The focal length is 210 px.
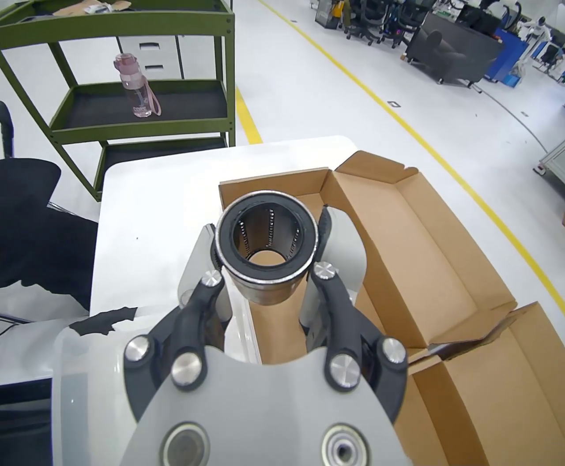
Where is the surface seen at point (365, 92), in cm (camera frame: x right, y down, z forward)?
(94.1, -137.6, 214.3)

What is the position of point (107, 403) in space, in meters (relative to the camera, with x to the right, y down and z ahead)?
(-0.210, 0.225, 0.242)

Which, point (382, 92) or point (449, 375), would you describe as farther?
point (382, 92)

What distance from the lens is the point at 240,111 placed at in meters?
1.71

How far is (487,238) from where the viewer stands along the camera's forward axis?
124.5 cm

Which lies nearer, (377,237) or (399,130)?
(377,237)

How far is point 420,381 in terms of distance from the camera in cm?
27.0

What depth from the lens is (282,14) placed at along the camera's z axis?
11.542ft

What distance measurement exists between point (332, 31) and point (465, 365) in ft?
15.14

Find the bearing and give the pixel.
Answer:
(265,288)

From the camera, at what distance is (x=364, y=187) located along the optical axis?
1.352 ft

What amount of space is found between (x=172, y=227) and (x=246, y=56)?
273.9 cm

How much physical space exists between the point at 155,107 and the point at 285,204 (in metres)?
1.01

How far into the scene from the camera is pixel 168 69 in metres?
1.46

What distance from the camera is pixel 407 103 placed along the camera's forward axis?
7.015ft

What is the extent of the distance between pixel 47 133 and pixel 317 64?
269.1 cm

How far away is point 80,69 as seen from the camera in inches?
71.37

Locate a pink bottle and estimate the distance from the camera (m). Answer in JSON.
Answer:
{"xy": [137, 88], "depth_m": 0.769}

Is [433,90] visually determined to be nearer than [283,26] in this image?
Yes
